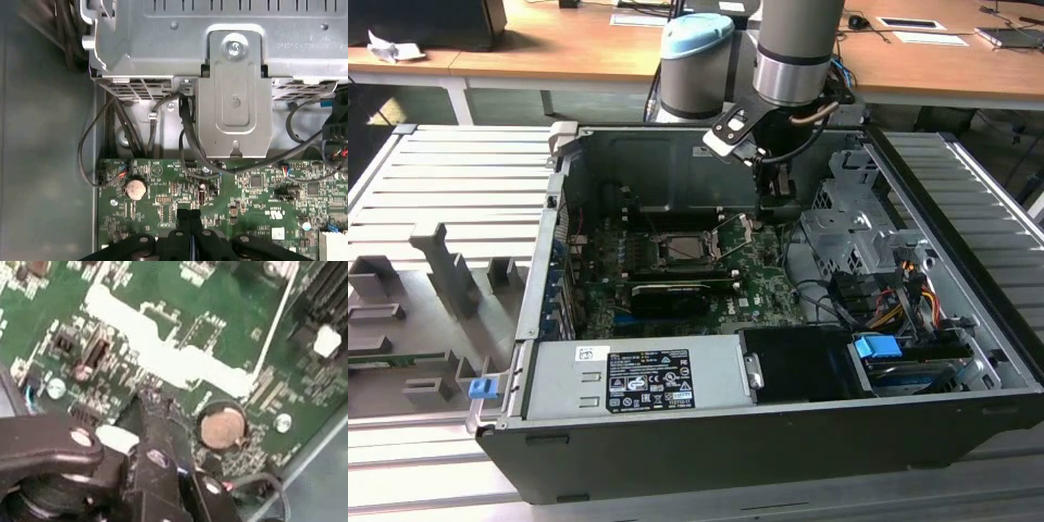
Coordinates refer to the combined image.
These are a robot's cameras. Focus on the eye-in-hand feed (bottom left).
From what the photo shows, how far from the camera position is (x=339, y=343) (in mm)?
198

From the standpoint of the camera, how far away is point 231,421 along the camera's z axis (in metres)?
0.223

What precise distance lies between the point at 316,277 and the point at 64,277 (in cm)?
9.5

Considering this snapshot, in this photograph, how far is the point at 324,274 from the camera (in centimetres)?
20.2

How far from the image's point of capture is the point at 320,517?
8.71 inches

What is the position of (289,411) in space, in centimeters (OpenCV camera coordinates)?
(5.0, 1.0, 23.0)

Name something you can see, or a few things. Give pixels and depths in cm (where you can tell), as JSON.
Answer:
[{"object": "coin battery", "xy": [224, 421], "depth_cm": 22.2}, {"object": "cover", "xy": [161, 354]}]

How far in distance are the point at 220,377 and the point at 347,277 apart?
6.0cm

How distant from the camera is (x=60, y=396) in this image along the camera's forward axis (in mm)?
214

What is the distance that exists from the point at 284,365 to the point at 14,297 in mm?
113

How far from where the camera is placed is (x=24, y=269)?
0.630ft

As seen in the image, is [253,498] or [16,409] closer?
[16,409]

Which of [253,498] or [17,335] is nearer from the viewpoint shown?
[17,335]

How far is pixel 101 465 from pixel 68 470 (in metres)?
0.012

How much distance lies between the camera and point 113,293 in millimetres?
200

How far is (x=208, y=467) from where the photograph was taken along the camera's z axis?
23.7 cm

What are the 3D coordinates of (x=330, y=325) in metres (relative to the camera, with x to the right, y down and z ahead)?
(0.058, -0.024, 0.200)

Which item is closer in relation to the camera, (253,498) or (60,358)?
(60,358)
